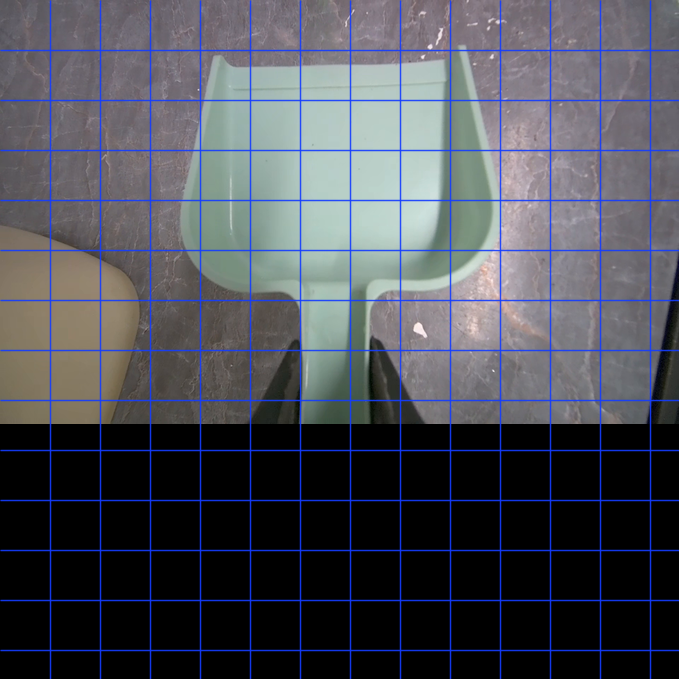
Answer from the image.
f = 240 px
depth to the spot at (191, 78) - 21.4 centimetres
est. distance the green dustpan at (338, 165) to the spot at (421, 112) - 5.6 centimetres
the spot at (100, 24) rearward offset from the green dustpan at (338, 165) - 10.2 centimetres
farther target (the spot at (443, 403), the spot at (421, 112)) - the spot at (443, 403)
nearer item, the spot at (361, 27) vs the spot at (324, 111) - the spot at (324, 111)
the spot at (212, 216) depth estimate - 12.0 centimetres
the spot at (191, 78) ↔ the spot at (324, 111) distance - 15.5 centimetres
